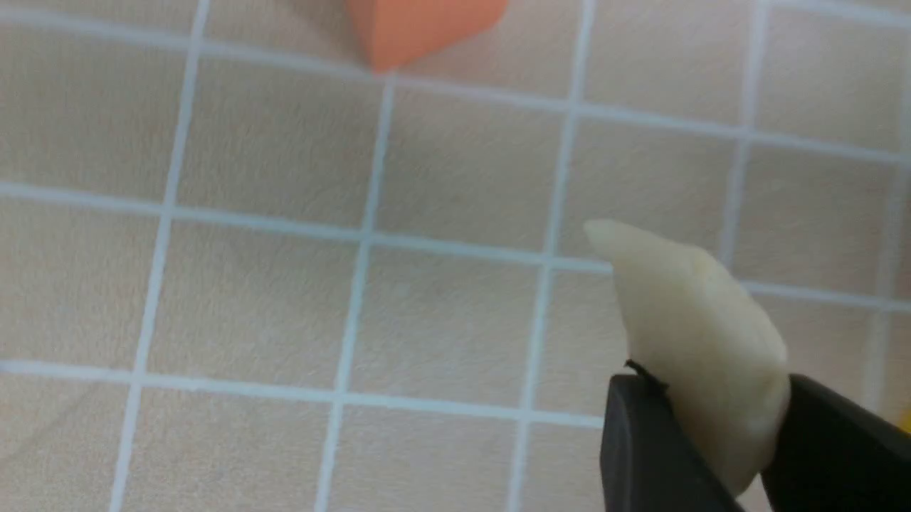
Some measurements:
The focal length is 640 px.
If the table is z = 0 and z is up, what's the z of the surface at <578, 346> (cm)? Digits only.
0.0

